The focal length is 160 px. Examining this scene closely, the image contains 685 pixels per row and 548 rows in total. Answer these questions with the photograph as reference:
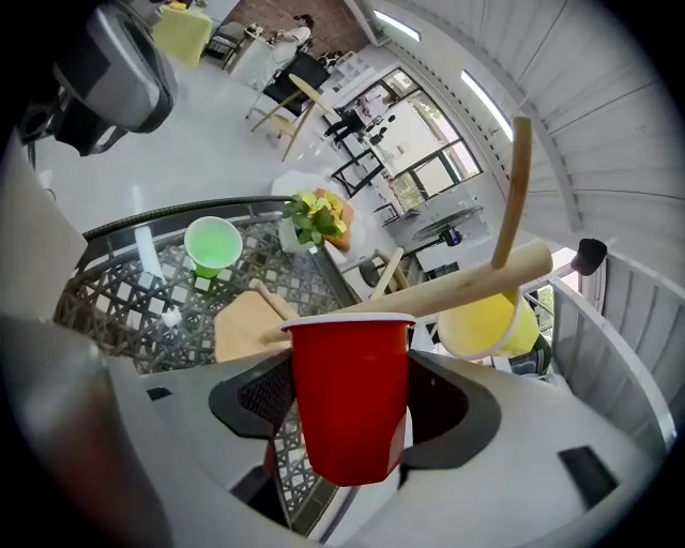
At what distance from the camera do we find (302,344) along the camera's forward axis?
0.066 metres

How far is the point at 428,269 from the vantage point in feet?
11.459

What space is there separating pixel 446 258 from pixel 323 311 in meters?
3.685

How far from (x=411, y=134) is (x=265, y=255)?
4497 millimetres

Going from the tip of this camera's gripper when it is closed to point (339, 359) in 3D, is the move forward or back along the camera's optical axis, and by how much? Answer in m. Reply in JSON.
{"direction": "back", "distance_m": 0.048}

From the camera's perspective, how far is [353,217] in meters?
1.428

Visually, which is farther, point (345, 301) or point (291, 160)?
point (291, 160)

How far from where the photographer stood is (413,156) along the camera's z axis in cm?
320.6

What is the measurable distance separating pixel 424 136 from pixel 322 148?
8.021 feet

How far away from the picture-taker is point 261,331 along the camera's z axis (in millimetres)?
235

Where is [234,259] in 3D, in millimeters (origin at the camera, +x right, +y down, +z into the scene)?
(-149, -17, 182)

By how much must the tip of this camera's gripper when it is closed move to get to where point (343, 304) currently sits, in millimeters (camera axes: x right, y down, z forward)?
(-15, 36, 339)

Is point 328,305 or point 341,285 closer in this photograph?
point 328,305

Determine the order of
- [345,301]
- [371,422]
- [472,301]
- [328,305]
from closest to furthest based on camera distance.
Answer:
[371,422]
[472,301]
[328,305]
[345,301]

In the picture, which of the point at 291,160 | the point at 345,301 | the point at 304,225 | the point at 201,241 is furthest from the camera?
the point at 291,160

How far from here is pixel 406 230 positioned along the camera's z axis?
129.91 inches

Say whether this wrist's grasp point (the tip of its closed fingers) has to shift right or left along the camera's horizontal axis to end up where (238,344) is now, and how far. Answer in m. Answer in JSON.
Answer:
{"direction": "left", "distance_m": 0.160}

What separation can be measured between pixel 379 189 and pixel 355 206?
3.845 ft

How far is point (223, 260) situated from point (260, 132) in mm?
2177

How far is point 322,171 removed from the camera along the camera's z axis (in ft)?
6.986

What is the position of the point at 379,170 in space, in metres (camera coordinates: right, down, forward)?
(0.408, -1.464, 2.077)

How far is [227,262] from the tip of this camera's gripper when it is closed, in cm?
18.3

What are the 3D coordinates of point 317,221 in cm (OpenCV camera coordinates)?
(-6.0, -9.3, 27.9)

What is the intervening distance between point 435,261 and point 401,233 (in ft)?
3.254

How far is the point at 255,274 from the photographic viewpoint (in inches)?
11.16

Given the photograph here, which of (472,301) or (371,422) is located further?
(472,301)

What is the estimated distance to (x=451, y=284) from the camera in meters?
0.085
